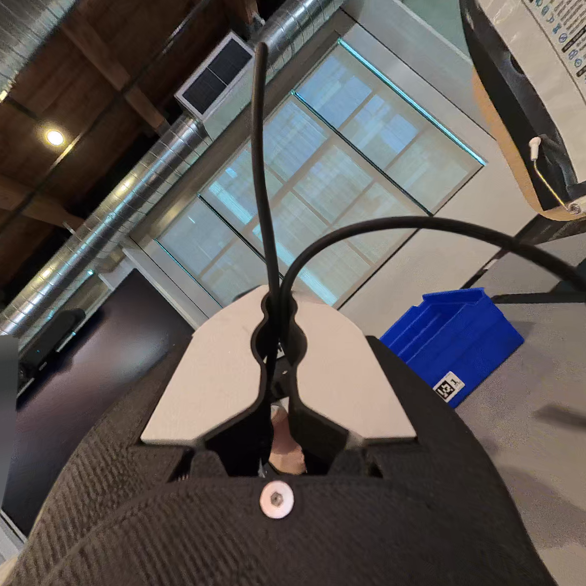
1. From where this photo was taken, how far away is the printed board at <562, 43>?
approx. 27.6cm
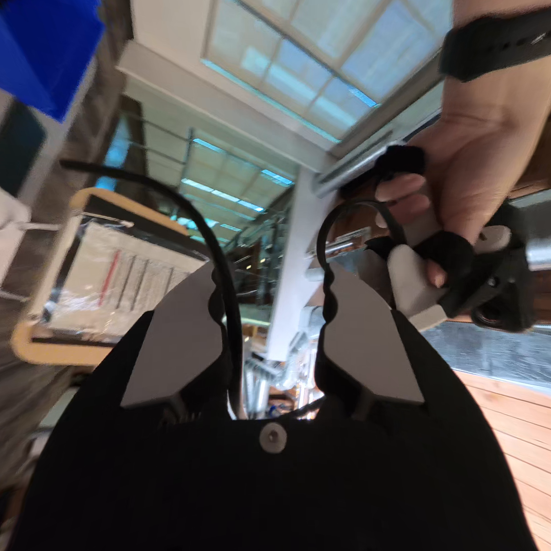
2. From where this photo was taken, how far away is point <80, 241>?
approx. 44.1cm
